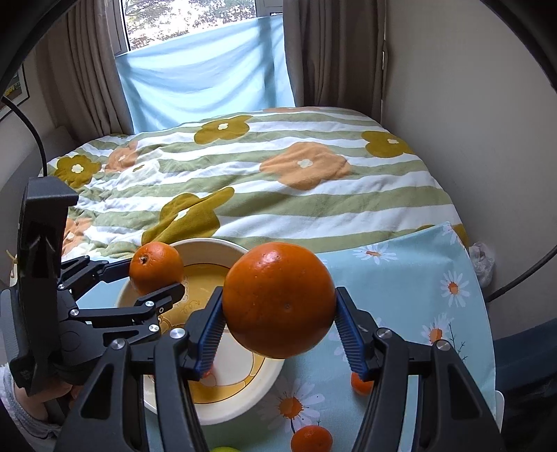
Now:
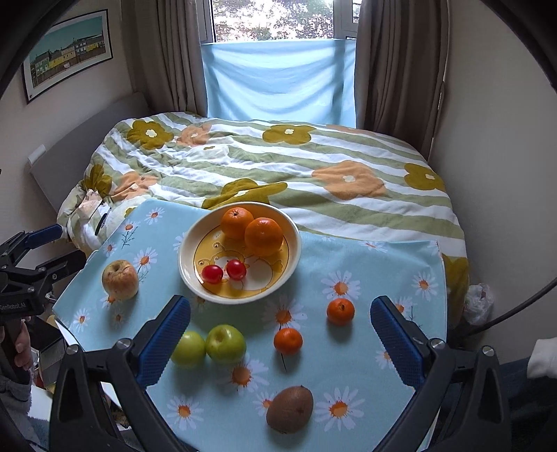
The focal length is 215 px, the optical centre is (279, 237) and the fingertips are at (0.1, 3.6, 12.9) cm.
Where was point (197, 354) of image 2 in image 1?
out of view
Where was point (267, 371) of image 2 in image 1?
out of view
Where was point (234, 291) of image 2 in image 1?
[206, 391]
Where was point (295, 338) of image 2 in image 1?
[322, 442]
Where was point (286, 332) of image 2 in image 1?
[305, 435]
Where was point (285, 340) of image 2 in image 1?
[309, 446]
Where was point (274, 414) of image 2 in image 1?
out of view
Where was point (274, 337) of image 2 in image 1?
[291, 445]
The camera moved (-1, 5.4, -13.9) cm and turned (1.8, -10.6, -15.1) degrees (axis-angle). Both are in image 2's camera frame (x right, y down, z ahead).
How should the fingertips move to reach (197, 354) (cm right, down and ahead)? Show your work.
In image 1: out of view, so can't triangulate
Depth by eye: about 21.8 cm
Right of the camera: about -10.0 cm
Down from the camera: about 14.3 cm
From the fingertips = (right, down, depth) - fingertips = (-10.0, 14.3, 21.8) - (0.1, 3.6, 12.9) = (-10.1, 10.7, 8.9) cm
Between the fingers? no
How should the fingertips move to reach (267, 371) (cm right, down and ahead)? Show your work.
In image 1: out of view, so can't triangulate
Depth by eye: about 23.8 cm
Right of the camera: about -1.5 cm
Down from the camera: about 17.4 cm
From the fingertips = (right, down, depth) - fingertips = (-1.5, 17.4, 23.8) - (0.1, 3.6, 12.9) = (-1.6, 13.8, 10.9) cm
Between the fingers? no
